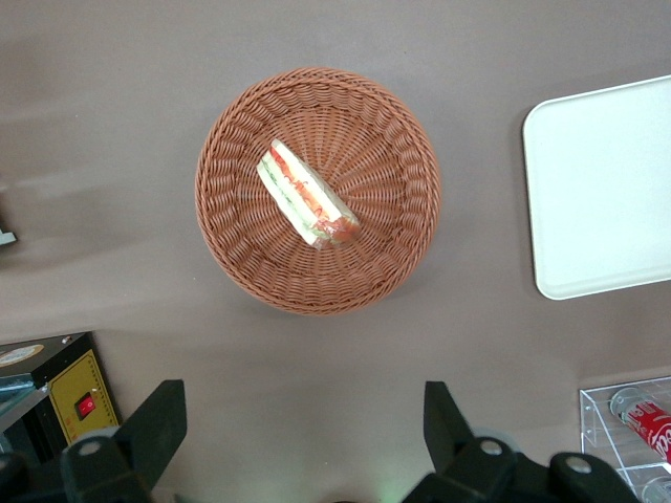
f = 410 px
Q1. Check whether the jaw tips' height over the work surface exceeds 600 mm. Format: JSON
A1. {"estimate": false}

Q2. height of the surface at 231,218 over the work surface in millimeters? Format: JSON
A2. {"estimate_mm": 20}

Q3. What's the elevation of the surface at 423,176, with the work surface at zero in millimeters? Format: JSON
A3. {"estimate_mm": 49}

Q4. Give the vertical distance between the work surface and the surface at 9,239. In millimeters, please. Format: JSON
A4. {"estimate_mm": 18}

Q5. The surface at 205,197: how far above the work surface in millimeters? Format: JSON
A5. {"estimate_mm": 53}

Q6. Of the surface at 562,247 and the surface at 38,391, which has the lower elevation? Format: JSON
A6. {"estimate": "surface at 562,247"}

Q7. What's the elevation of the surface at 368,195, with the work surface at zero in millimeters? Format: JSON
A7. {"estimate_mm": 16}

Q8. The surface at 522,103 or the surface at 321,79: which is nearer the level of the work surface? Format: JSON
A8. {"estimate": "surface at 522,103"}

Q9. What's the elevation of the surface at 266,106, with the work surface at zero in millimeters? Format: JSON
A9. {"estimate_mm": 36}

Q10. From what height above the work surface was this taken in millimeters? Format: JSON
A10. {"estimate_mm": 541}

